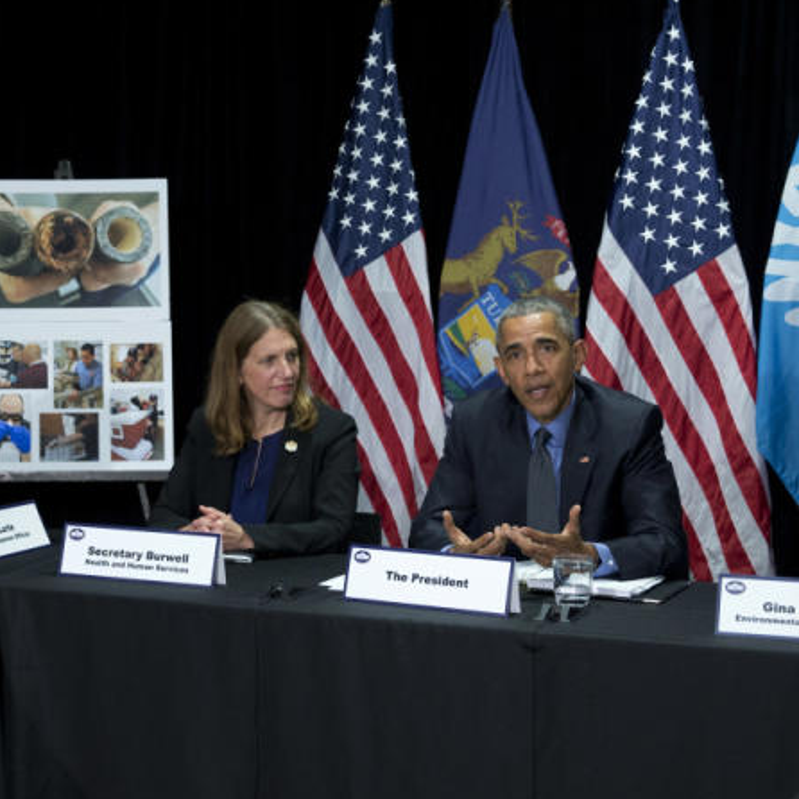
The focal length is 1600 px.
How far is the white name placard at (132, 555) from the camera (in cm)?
307.8
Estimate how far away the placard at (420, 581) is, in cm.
277.9
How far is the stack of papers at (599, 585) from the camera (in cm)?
291.6
